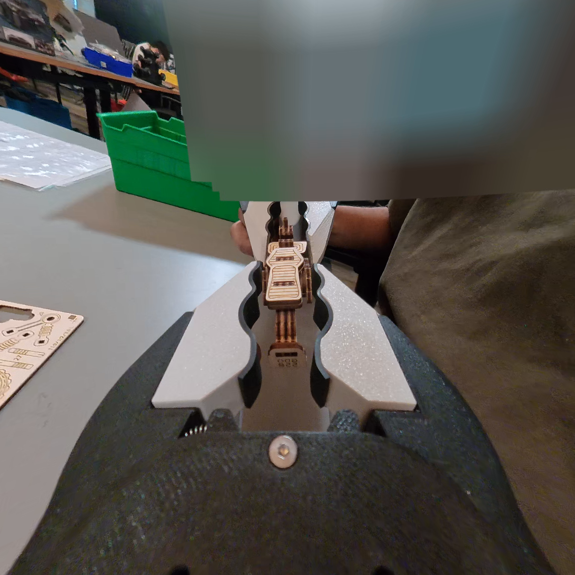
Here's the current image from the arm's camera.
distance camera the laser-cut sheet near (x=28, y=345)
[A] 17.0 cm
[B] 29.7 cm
A
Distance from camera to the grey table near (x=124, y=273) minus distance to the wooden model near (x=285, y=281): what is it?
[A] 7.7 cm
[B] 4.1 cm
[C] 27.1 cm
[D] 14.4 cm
D
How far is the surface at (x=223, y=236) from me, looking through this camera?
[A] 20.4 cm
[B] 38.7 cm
B
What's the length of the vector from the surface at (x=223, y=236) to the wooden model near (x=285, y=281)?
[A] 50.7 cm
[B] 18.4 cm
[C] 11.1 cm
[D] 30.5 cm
D
